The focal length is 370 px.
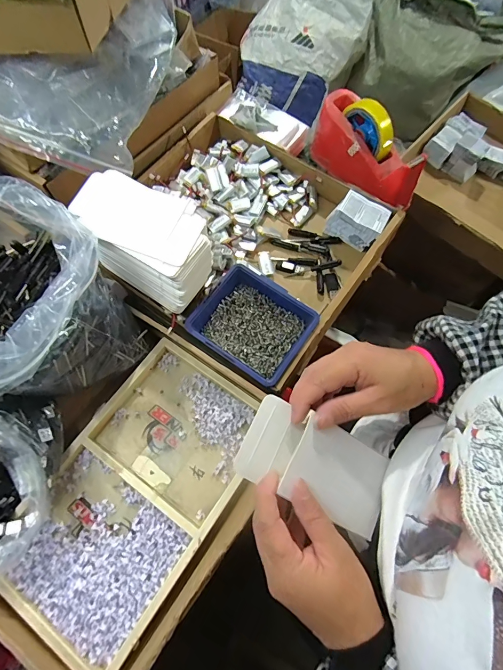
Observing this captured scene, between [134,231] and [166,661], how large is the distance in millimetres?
679

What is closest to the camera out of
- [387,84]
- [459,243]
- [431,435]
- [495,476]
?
[495,476]

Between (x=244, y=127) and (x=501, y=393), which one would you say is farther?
(x=244, y=127)

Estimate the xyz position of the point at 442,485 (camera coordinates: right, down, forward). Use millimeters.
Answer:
(114, 89, 226)

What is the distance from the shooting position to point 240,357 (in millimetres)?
488

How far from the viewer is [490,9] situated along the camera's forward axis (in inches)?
44.27

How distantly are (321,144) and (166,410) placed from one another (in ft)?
1.65

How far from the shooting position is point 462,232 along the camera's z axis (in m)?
0.74

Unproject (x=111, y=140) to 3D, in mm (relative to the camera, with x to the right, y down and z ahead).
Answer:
(-185, -257, 479)

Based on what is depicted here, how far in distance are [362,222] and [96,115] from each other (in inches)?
15.70

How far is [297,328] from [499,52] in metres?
1.23

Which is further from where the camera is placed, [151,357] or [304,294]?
[304,294]

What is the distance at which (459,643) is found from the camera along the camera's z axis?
18.1cm

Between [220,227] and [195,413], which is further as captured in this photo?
[220,227]

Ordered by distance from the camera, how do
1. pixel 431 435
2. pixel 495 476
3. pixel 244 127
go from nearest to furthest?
pixel 495 476, pixel 431 435, pixel 244 127

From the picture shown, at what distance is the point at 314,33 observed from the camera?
1115 mm

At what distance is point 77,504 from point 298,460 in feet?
1.01

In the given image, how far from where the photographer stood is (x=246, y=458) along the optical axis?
30.3 cm

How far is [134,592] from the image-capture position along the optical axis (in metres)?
0.41

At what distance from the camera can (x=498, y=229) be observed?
2.611 feet

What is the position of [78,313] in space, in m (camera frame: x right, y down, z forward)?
(-0.181, -0.023, 0.387)

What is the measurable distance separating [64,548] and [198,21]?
70.68 inches

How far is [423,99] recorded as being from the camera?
115.3cm
